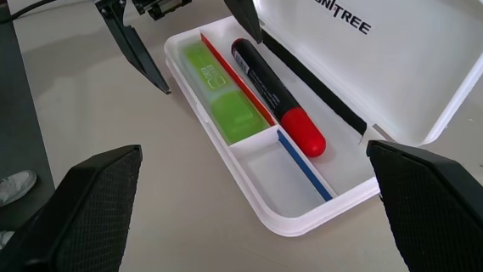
**How wide is the red marker near x=276, y=95, for grasping purposes? Report lengths in inches. Number only.**
0.7

